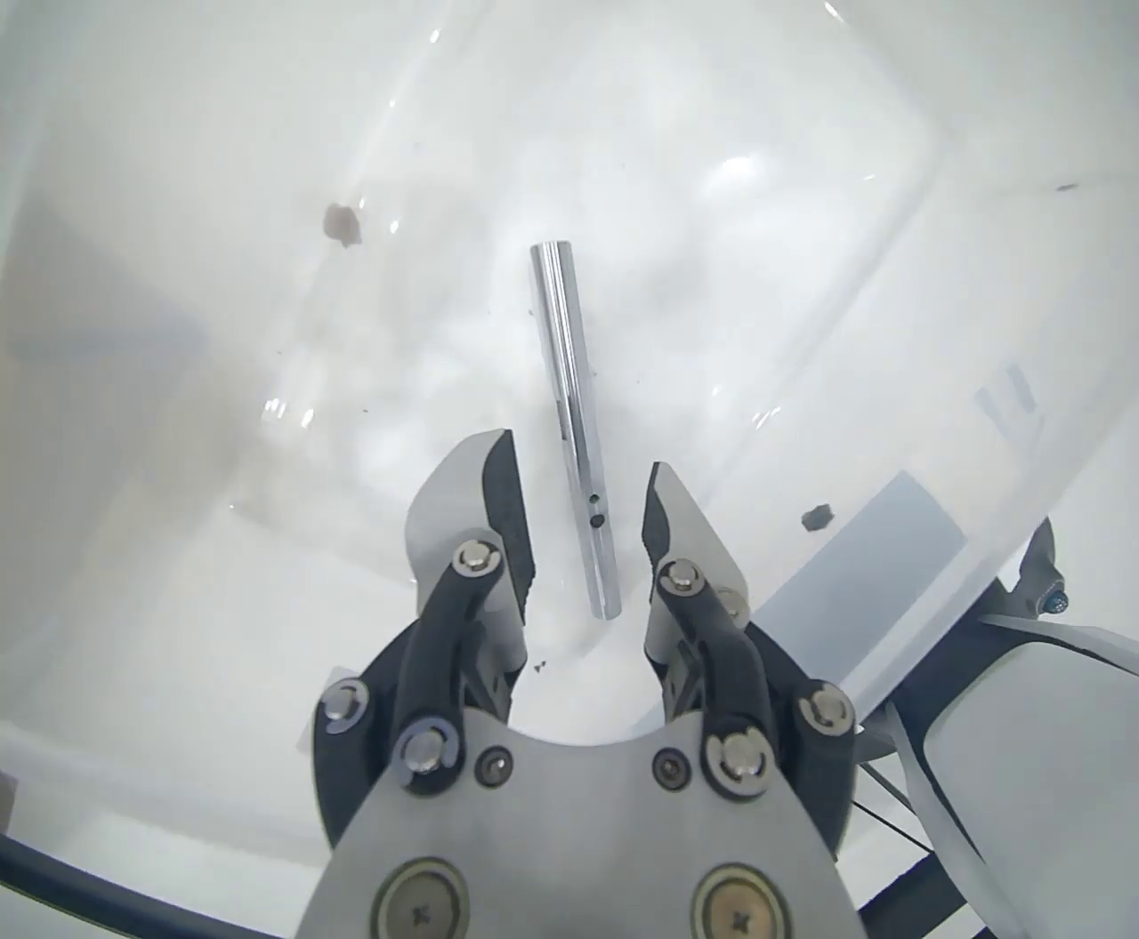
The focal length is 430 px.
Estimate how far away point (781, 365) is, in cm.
18.1
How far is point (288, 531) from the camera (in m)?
0.18
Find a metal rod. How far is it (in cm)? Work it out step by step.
Position in the image: (573, 418)
Edges: (547, 242), (608, 619)
Apparent size = sqrt((608 - 547)^2 + (619 - 242)^2) = 382 px
Actual size: about 16.7 cm
Depth = focal length * actual size / apparent size = 430 * 16.7 / 382 = 18.8 cm
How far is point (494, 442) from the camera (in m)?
0.12
